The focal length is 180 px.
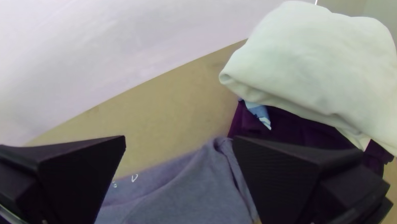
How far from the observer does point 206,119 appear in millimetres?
320

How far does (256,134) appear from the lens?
0.243m

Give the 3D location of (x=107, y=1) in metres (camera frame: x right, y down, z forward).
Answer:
(-0.193, -0.236, 0.283)

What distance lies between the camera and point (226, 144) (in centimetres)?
26.6

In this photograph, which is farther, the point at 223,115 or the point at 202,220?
the point at 223,115

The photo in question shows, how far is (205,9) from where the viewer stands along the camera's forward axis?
40.8 centimetres

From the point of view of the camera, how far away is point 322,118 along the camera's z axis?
0.531 feet

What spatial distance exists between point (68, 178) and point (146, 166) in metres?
0.258

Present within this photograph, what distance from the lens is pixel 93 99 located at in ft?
1.623

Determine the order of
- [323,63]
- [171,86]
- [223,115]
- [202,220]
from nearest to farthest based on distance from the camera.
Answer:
[323,63], [202,220], [223,115], [171,86]

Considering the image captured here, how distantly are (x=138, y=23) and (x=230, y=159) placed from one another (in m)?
0.360

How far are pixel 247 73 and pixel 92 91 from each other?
1.570ft

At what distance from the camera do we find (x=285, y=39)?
0.562 feet

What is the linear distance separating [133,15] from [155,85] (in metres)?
0.177

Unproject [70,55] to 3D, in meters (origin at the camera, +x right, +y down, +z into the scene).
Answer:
(-0.325, -0.137, 0.339)

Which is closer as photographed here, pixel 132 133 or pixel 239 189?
pixel 239 189

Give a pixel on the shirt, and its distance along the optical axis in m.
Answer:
(186, 203), 0.258 m

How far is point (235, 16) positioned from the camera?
461mm
